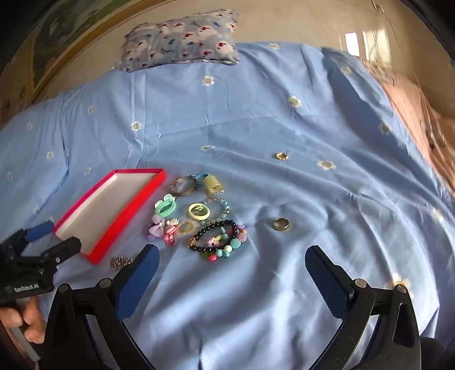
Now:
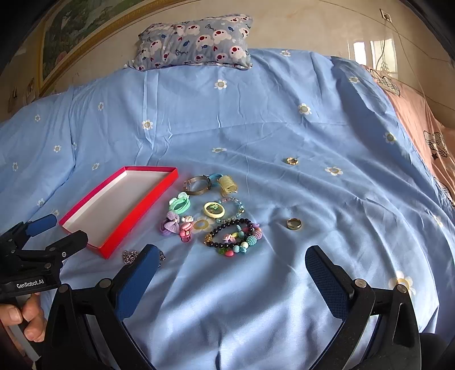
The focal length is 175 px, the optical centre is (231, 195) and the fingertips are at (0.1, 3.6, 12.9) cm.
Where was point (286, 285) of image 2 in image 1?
[269, 293]
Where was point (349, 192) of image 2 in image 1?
[342, 188]
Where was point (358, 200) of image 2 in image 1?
[351, 196]
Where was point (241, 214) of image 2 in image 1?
[226, 215]
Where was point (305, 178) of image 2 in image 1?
[294, 174]
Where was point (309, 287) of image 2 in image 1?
[296, 293]
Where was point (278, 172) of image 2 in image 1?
[266, 169]
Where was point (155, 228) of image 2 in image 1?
[141, 232]
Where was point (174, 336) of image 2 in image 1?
[157, 342]
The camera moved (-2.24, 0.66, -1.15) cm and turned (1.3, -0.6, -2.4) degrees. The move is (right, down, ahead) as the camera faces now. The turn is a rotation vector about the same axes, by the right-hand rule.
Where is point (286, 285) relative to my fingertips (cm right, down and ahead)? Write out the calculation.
In image 1: (269, 293)
Lens distortion: too large to triangulate
Depth ≈ 16.1 cm
Right of the camera ≈ 5.9 cm
Down from the camera ≈ 9.6 cm
From the fingertips = (right, down, depth) − fingertips = (5.9, 9.6, 16.1) − (0.1, 3.6, 12.9) = (5.8, 6.0, 3.2) cm
Would the fingertips close on that exact spot? no
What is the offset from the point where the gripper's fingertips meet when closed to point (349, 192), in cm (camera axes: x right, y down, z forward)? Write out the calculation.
In image 1: (342, 188)
Lens distortion: too large to triangulate
Depth ≈ 27.0 cm
Right of the camera ≈ 22.0 cm
Down from the camera ≈ -0.5 cm
From the fingertips = (right, down, depth) − fingertips = (22.0, -0.5, 27.0) − (0.1, 3.6, 12.9) = (21.9, -4.1, 14.1) cm
Would the fingertips close on that exact spot? no
